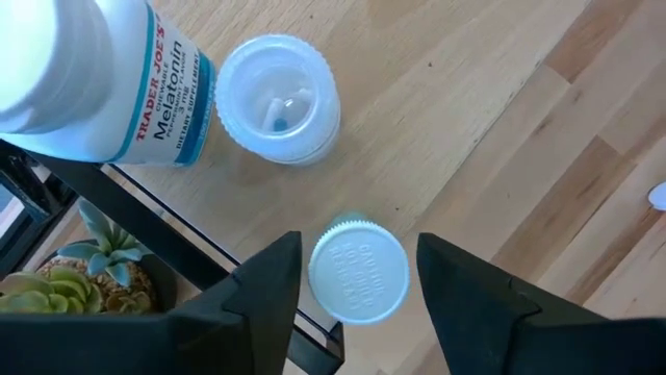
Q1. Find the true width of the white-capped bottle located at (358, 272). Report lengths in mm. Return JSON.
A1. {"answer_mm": 26}

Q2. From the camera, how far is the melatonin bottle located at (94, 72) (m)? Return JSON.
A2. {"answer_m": 0.077}

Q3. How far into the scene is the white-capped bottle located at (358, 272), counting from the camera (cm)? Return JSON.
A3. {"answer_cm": 8.7}

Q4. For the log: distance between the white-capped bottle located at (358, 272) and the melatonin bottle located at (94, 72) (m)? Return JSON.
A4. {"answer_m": 0.079}

